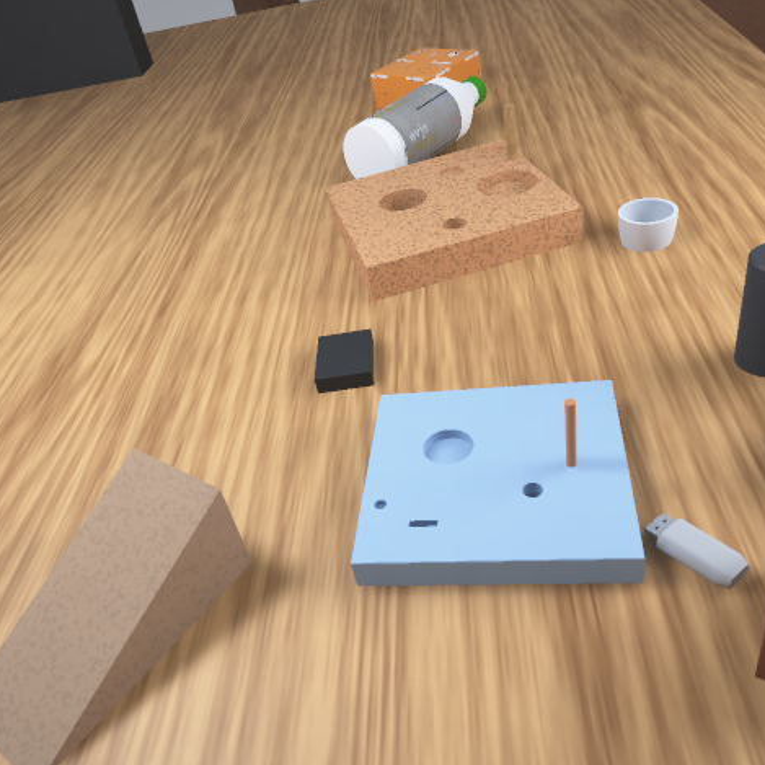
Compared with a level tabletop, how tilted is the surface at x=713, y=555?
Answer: About 1°
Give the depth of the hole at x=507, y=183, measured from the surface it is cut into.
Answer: About 1.0 centimetres
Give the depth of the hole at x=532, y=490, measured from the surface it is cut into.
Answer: About 0.8 centimetres
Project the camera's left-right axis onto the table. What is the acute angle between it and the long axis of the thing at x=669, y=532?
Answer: About 53°
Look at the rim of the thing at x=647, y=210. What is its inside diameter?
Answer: About 3.8 centimetres
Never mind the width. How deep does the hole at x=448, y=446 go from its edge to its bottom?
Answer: About 0.7 centimetres
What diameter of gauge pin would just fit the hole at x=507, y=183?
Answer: About 5.2 centimetres
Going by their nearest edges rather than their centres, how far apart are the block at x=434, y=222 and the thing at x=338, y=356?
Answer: About 5.9 centimetres
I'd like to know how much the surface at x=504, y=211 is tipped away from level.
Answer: About 0°
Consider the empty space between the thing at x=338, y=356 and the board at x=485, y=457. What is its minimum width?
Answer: About 3.5 centimetres
